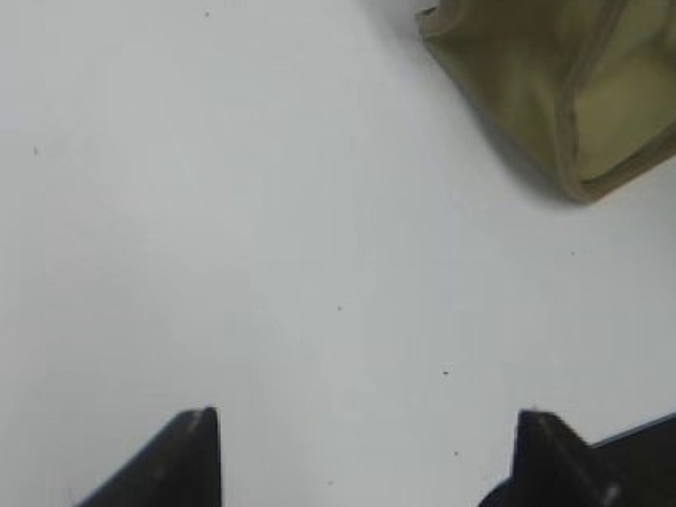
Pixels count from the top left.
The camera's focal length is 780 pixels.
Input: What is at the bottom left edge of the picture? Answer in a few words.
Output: a dark gripper finger
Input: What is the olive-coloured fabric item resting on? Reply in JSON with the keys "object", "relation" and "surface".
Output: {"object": "olive-coloured fabric item", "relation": "on", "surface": "white surface"}
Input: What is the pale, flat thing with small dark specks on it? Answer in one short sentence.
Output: It is a white surface, probably a tabletop.
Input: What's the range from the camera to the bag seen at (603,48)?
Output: The camera is 34.4 centimetres from the bag seen at (603,48).
